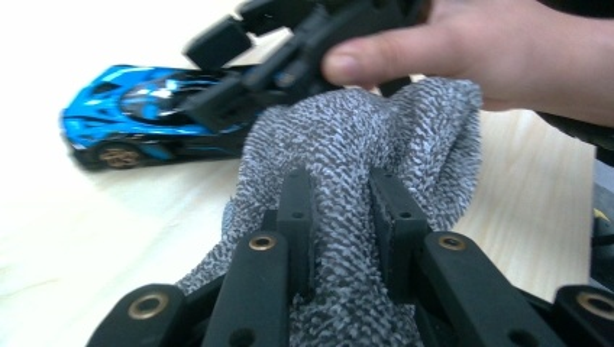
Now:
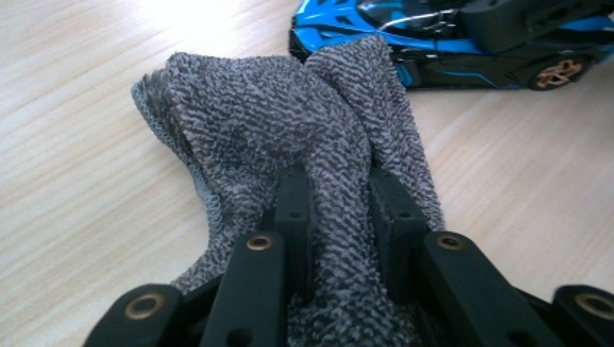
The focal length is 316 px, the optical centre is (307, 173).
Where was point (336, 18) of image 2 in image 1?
[99, 110]
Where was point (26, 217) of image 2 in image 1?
out of view
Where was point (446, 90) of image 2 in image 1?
[198, 160]
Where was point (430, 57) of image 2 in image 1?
[167, 140]
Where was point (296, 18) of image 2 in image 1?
[64, 109]
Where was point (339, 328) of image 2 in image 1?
moved
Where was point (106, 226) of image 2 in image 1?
out of view
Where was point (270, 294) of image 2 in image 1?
on the gripper
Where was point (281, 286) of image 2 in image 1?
on the gripper
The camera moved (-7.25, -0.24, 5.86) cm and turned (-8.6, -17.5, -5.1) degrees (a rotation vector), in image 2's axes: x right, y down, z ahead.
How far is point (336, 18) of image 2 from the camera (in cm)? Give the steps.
In image 1: (99, 110)
Lens distortion: small
With the camera's turn undone = (99, 110) rotated by (8.6, 17.5, 5.1) degrees = (219, 58)
Disparity in x = 219 - 336 = -117 px
Pixels from centre = 219 - 307 = -88 px
Depth = (focal length × move right - pixels from centre × move ahead) / disparity = (316 × (-7.25) - (-88) × 5.86) / (-117) = (-2291 - (-515.68)) / (-117) = -1775.32 / (-117) = 15.2 cm
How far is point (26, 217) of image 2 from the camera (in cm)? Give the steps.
In image 1: out of view, so can't triangulate
Estimated depth ≈ 12.4 cm
